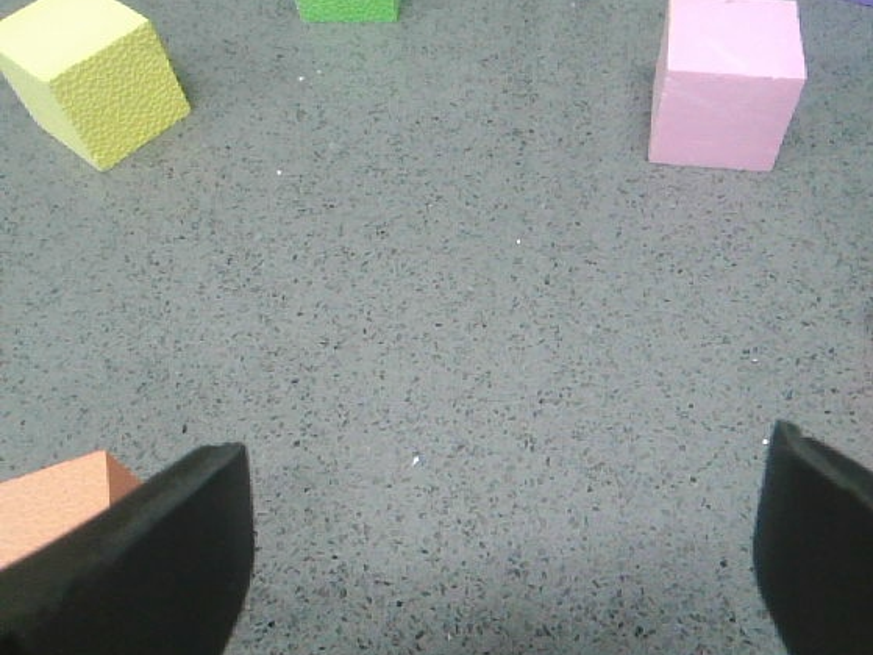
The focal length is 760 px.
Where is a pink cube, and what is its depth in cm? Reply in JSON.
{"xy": [730, 66], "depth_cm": 35.2}
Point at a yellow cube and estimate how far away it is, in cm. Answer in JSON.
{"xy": [85, 61], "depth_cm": 36.9}
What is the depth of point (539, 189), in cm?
39.3
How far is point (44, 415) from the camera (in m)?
0.327
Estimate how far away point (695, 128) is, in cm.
37.9
